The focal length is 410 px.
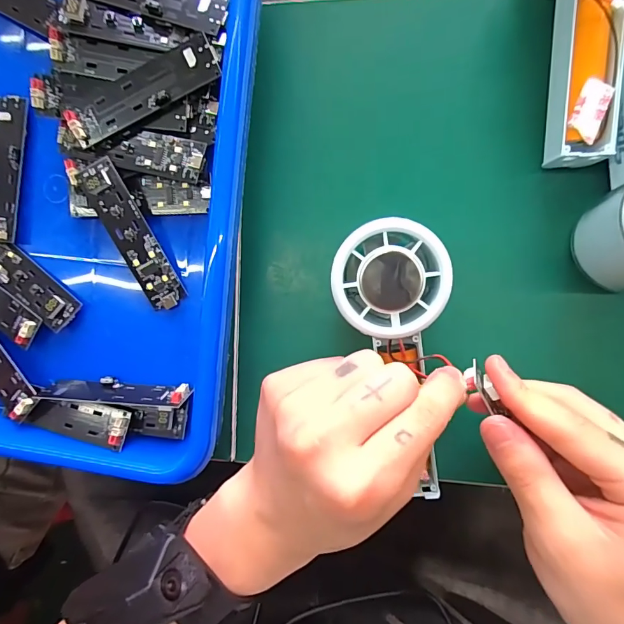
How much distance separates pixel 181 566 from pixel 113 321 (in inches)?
5.98

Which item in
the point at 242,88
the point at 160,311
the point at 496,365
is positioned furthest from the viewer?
the point at 160,311

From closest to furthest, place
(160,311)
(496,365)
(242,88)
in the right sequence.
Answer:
(496,365)
(242,88)
(160,311)

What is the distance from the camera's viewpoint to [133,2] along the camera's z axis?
0.23m

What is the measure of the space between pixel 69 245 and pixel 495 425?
268mm

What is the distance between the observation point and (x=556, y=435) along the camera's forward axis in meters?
0.18

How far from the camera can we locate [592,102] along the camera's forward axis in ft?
0.68

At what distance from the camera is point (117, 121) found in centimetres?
23.1

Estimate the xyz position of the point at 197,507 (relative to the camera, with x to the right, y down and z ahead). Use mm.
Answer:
(-65, 111, 229)

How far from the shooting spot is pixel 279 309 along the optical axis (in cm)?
26.5

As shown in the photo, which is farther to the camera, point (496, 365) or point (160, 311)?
point (160, 311)

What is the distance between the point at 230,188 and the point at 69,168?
10.1cm

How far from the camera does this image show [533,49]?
234 millimetres

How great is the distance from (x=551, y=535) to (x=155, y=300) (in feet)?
0.78

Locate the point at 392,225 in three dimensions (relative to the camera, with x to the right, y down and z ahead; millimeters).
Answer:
(39, -42, 196)

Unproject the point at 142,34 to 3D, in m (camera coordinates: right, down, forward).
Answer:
(-0.094, -0.155, 0.226)

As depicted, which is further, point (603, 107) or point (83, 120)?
point (83, 120)

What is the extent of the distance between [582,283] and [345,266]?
147 millimetres

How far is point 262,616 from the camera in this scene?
30.0cm

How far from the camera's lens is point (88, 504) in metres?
0.38

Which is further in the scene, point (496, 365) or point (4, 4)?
point (4, 4)

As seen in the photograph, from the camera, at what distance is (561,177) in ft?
0.77

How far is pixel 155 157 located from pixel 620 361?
297mm
